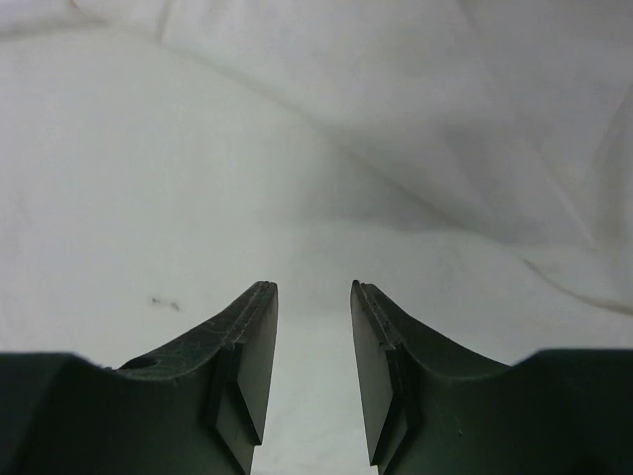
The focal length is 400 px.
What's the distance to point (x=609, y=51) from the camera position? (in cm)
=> The camera is 14.8 cm from point (x=609, y=51).
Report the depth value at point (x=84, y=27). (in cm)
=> The camera is 16.3 cm from point (x=84, y=27).
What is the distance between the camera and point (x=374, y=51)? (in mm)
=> It's 156 mm away.
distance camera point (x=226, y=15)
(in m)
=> Its depth is about 0.155 m.
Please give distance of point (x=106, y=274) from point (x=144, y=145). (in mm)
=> About 80 mm, straight-line.
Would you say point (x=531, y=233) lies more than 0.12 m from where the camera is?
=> yep
